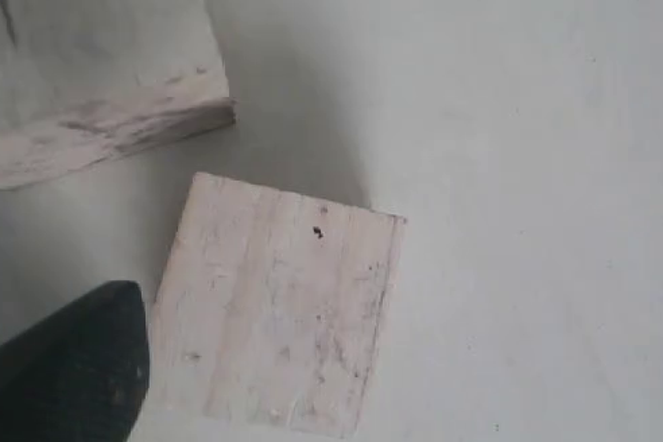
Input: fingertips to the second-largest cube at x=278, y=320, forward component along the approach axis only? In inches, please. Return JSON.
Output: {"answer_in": 1.5}
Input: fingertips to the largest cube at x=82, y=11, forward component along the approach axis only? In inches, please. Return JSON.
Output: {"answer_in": 2.4}
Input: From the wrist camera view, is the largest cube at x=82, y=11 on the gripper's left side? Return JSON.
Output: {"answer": true}
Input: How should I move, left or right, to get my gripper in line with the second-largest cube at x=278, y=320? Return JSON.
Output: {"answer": "left"}
